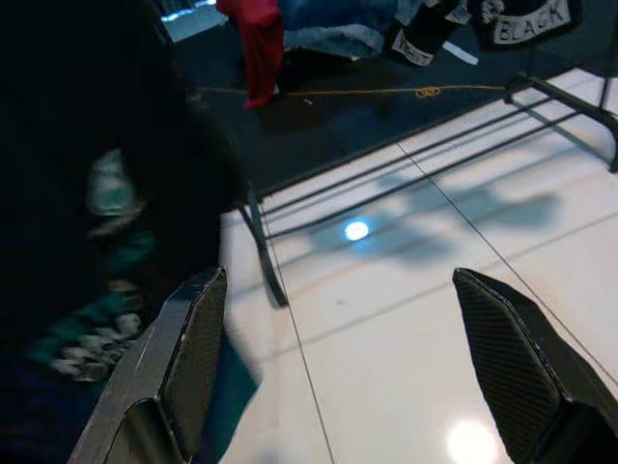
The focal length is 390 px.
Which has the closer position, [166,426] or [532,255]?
[166,426]

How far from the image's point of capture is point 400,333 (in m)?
0.862

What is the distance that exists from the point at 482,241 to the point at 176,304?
984mm

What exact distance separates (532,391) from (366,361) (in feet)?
2.672

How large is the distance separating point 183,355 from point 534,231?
3.376 ft

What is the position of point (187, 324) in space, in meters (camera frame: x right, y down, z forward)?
(-0.025, 0.021, 0.081)

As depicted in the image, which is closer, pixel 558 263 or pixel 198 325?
pixel 198 325

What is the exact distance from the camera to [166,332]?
0.265 feet

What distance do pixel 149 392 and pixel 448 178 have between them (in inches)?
46.32

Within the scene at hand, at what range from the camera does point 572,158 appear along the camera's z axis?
1062 mm

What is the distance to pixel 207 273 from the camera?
0.356 ft

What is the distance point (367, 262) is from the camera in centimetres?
101.1

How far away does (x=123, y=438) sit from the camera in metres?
0.064

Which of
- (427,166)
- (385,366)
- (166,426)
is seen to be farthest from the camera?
(427,166)

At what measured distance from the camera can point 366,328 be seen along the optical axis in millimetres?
891

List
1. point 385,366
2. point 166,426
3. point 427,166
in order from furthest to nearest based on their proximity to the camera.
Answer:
point 427,166 → point 385,366 → point 166,426

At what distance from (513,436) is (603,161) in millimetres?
1210

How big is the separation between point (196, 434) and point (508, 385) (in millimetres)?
67

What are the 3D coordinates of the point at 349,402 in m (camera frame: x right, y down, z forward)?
(0.084, 0.361, 0.796)

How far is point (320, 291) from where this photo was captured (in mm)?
990

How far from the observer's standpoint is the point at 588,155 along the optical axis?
1054mm

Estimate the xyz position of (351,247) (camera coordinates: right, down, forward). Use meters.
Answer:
(0.116, 0.059, 1.061)

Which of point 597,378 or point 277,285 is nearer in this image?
point 597,378
